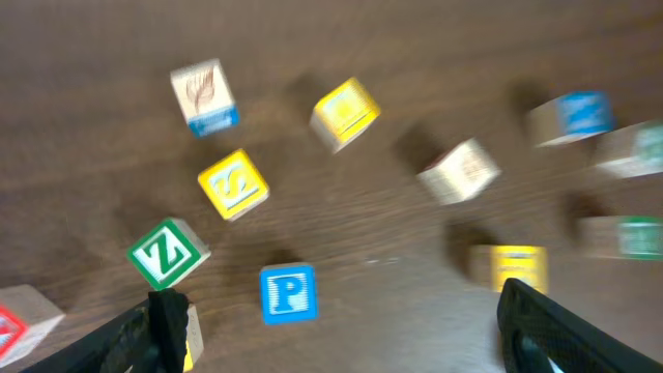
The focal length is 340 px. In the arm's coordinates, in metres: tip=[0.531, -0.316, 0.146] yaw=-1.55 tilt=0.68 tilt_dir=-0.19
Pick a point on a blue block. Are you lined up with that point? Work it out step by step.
Blue block: at (288, 293)
Where the gripper would land, going straight down: (298, 278)
Offset right in the image ≈ -0.005 m
Offset up in the image ≈ -0.009 m
Image right, in the arm's axes = (cos(yaw), sin(yaw)) = (cos(-1.55), sin(-1.55)) = (0.021, -1.000)
Image up, in the arm's axes = (-sin(yaw), cos(yaw)) = (1.000, 0.021)
Move = offset right * image right + offset up * image up = -0.005 * (0.021, -1.000) + (-0.009) * (1.000, 0.021) = (-0.009, 0.005) m
Goal = tip + move = (0.531, -0.316) + (-0.009, 0.005) = (0.522, -0.311) m
Length of the move = sqrt((-0.009)^2 + 0.005^2) = 0.010 m
Lined up (within 0.02 m)? 0.010 < 0.02, so yes
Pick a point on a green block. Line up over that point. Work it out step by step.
Green block: at (169, 253)
Where the gripper would land, going straight down: (298, 278)
Offset right in the image ≈ -0.077 m
Offset up in the image ≈ 0.015 m
Image right, in the arm's axes = (cos(yaw), sin(yaw)) = (cos(-1.55), sin(-1.55)) = (0.021, -1.000)
Image up, in the arm's axes = (-sin(yaw), cos(yaw)) = (1.000, 0.021)
Move = offset right * image right + offset up * image up = -0.077 * (0.021, -1.000) + 0.015 * (1.000, 0.021) = (0.013, 0.077) m
Goal = tip + move = (0.531, -0.316) + (0.013, 0.077) = (0.544, -0.239) m
Length of the move = sqrt(0.013^2 + 0.077^2) = 0.078 m
Lined up already (within 0.02 m)? 0.078 >= 0.02, so no
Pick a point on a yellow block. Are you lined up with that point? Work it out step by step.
Yellow block: at (231, 181)
Where the gripper would land, going straight down: (298, 278)
Offset right in the image ≈ -0.044 m
Offset up in the image ≈ 0.059 m
Image right, in the arm's axes = (cos(yaw), sin(yaw)) = (cos(-1.55), sin(-1.55)) = (0.021, -1.000)
Image up, in the arm's axes = (-sin(yaw), cos(yaw)) = (1.000, 0.021)
Move = offset right * image right + offset up * image up = -0.044 * (0.021, -1.000) + 0.059 * (1.000, 0.021) = (0.058, 0.045) m
Goal = tip + move = (0.531, -0.316) + (0.058, 0.045) = (0.589, -0.271) m
Length of the move = sqrt(0.058^2 + 0.045^2) = 0.073 m
Lined up (within 0.02 m)? 0.073 >= 0.02, so no
